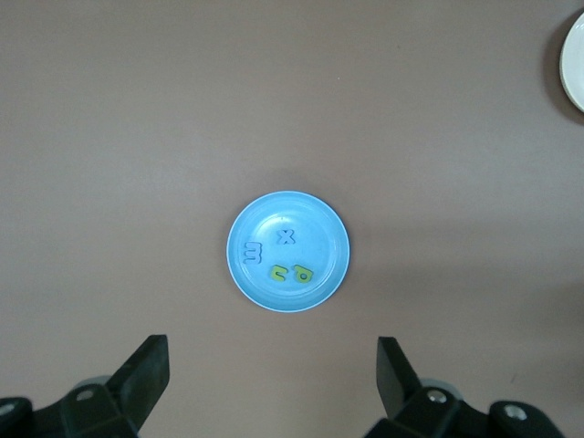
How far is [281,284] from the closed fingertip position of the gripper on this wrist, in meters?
0.44

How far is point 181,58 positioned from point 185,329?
1.496 ft

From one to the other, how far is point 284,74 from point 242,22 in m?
0.11

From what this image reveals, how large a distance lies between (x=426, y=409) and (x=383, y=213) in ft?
1.69

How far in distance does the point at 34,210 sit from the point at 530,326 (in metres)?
0.88

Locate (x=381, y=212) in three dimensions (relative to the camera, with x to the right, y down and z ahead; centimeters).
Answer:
(14.6, -1.8, 59.6)

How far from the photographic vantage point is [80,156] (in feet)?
1.93

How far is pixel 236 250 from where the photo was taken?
0.59 metres

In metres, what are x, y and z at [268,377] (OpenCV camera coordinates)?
(-0.046, 0.270, 0.616)

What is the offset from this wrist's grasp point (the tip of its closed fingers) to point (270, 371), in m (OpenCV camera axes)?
(-0.032, 0.197, 0.451)

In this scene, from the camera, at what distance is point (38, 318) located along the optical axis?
1.991 ft

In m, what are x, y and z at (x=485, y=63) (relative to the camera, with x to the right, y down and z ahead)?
(0.316, -0.264, 0.580)

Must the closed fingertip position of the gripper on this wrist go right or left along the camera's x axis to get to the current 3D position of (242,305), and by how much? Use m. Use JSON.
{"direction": "left", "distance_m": 0.080}

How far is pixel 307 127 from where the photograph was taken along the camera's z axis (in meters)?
0.59

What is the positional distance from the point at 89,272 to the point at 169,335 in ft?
0.57

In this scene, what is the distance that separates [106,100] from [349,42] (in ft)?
1.35

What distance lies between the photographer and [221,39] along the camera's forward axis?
1.889ft

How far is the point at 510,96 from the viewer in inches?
22.98

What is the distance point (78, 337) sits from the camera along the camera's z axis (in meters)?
0.61

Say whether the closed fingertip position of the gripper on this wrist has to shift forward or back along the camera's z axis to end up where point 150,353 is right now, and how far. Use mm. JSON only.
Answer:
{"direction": "back", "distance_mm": 32}

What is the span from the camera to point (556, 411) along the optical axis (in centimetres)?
62.0

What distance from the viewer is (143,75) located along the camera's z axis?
22.81 inches
